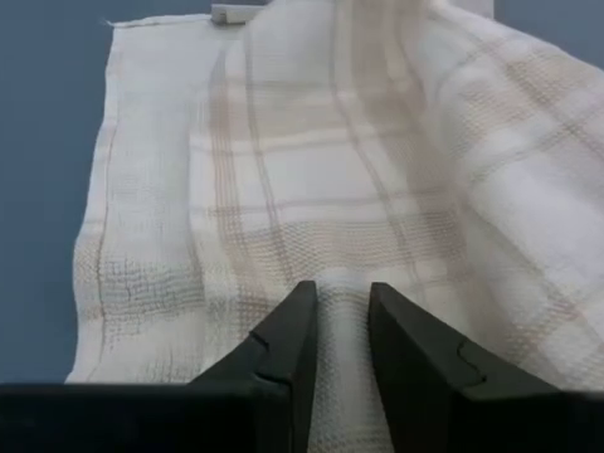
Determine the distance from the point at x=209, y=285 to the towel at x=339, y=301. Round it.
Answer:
3 centimetres
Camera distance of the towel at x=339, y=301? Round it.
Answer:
11 centimetres
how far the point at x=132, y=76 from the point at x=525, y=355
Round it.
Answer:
16 centimetres
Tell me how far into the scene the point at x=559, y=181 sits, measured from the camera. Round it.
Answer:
12 centimetres
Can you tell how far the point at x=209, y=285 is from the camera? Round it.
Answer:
11 centimetres
